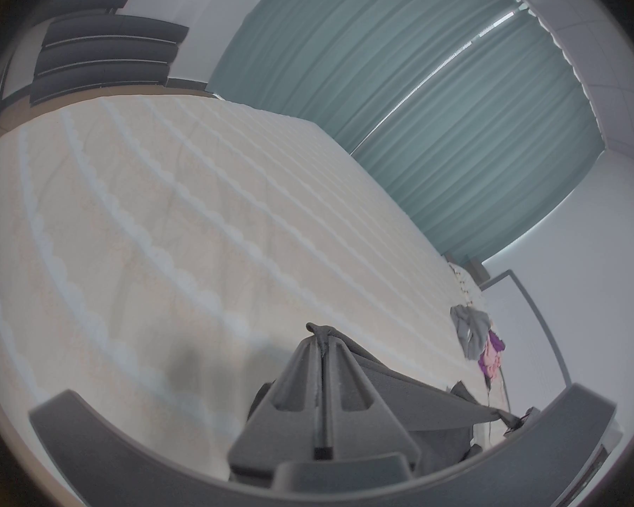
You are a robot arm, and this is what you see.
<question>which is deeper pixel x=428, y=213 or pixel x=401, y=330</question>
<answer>pixel x=428, y=213</answer>
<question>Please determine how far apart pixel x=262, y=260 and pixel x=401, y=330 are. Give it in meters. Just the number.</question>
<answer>0.279</answer>
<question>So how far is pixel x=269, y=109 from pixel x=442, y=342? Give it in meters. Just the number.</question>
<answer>1.944</answer>
